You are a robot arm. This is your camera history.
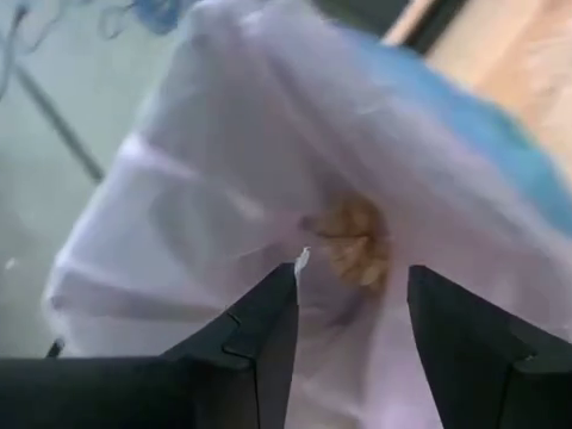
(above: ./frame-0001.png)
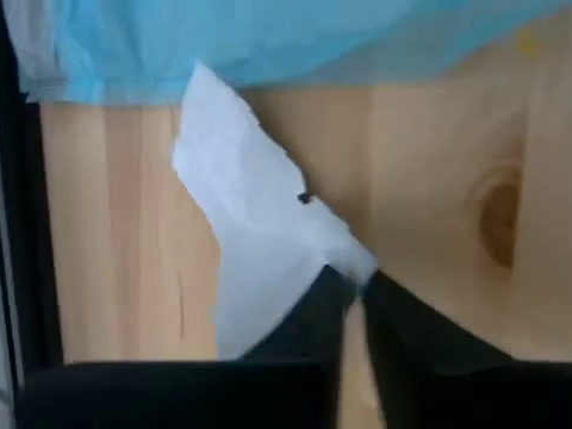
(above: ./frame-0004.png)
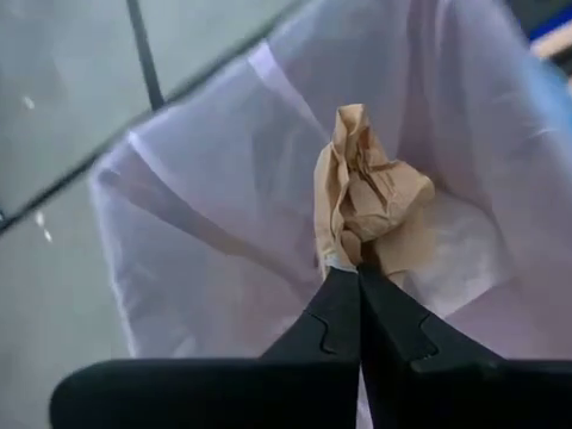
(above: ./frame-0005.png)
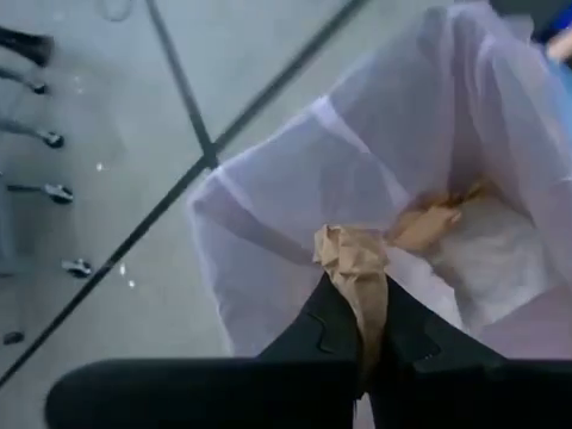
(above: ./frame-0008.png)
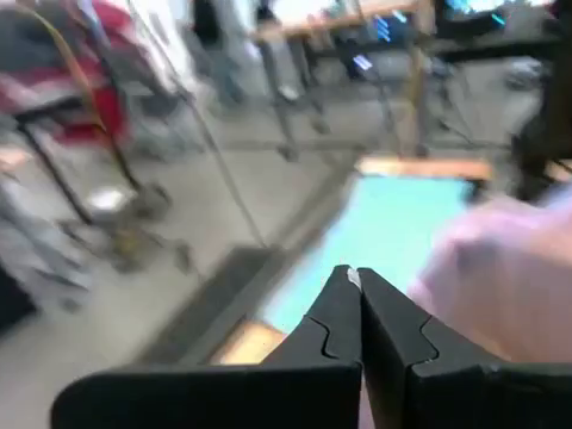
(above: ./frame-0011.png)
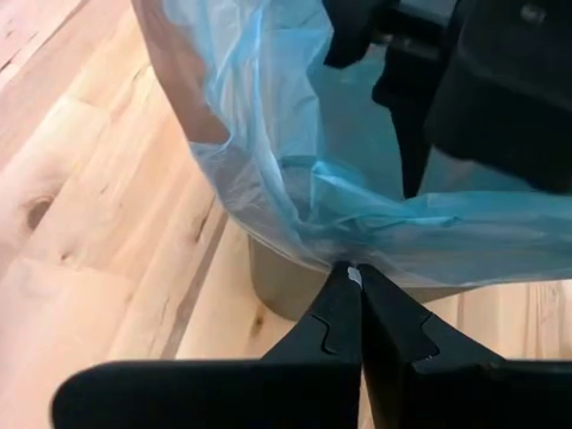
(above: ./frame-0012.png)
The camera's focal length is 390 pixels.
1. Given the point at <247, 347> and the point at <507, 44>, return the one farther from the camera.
the point at <247, 347>
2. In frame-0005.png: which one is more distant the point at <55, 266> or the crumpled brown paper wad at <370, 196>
the point at <55, 266>
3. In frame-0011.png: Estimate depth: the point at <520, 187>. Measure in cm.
around 64.4 centimeters
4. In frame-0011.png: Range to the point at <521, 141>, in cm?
around 59.6 centimeters
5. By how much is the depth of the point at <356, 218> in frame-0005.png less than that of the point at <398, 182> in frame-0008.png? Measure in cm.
10.8 centimeters
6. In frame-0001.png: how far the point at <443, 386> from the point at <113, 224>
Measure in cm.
around 18.3 centimeters
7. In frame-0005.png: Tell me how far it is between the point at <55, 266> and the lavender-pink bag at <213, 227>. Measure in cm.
around 208.9 centimeters
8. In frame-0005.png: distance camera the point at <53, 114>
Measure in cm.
around 216.9 centimeters
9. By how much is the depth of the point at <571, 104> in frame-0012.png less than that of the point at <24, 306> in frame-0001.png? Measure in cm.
219.1 centimeters
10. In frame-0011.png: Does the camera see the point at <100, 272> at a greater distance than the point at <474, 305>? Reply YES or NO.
YES
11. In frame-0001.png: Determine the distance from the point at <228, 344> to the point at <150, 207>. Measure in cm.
around 15.9 centimeters
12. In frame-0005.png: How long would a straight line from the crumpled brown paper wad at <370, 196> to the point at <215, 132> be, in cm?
around 9.6 centimeters
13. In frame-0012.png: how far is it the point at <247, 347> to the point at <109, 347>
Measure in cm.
around 9.6 centimeters
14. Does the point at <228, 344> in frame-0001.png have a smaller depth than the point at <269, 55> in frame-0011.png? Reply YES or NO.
YES
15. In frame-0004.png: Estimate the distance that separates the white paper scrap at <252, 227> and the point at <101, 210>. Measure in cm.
around 9.8 centimeters
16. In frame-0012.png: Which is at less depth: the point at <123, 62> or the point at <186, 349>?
the point at <186, 349>
